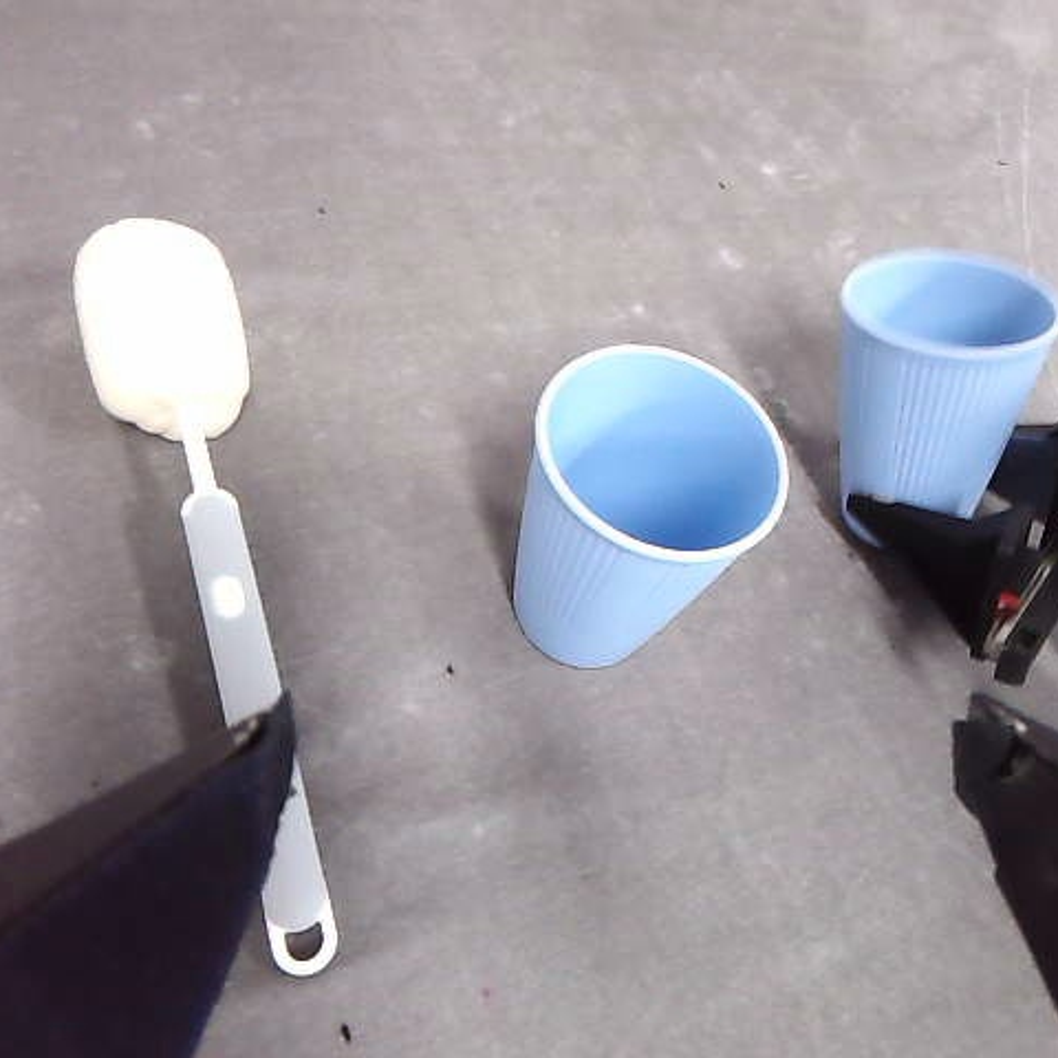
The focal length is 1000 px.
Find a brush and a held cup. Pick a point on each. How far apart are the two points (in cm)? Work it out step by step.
Brush: pixel (219, 598), depth ≈ 33.8 cm
Held cup: pixel (944, 364), depth ≈ 36.7 cm
Gap across the image ≈ 26.6 cm
Depth gap = 36.7 − 33.8 = 2.9 cm
Straight-line distance = √(gap across the image² + depth gap²) = √(26.6² + 2.9²) = 26.8 cm
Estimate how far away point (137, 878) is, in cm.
9.6
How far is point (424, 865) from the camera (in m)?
0.330
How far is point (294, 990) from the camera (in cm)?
30.0
